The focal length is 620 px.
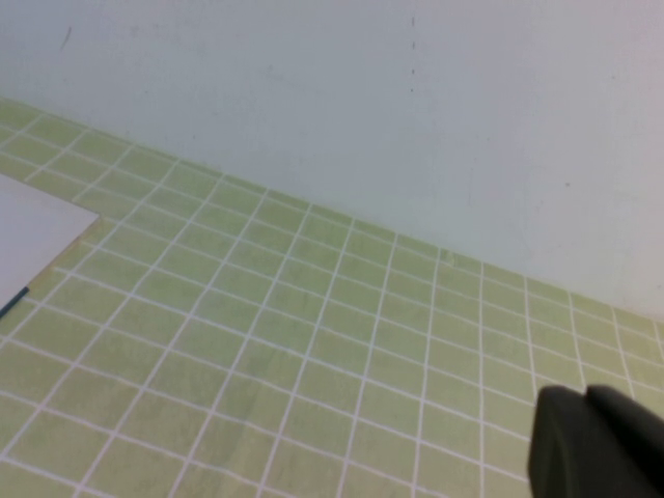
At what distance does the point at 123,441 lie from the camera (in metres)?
0.387

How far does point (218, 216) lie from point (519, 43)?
312mm

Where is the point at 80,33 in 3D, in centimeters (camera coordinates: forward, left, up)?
(60.4, 23.7, 22.3)

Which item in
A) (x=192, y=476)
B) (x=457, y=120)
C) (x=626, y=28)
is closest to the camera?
(x=192, y=476)

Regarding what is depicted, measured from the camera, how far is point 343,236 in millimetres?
642

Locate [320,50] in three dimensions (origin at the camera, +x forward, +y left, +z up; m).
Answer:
(0.571, 0.006, 0.197)

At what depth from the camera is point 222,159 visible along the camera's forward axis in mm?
659

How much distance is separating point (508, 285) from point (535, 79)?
0.695 feet

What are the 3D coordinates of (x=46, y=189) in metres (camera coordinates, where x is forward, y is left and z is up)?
(0.562, 0.251, 0.068)

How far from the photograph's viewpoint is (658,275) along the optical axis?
651mm

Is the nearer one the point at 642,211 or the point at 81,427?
the point at 81,427

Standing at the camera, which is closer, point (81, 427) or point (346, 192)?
point (81, 427)

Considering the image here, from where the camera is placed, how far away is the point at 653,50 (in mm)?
521

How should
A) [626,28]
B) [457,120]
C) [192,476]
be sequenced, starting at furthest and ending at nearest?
[457,120] > [626,28] > [192,476]

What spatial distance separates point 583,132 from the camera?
0.573 meters

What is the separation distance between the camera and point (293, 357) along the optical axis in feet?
1.588

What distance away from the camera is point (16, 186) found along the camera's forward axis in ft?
1.812

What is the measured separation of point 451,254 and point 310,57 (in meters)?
0.253

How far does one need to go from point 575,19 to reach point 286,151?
0.944 ft

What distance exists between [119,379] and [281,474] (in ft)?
0.416

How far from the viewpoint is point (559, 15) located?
518 mm

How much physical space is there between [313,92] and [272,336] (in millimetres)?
246

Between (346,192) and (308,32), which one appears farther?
(346,192)
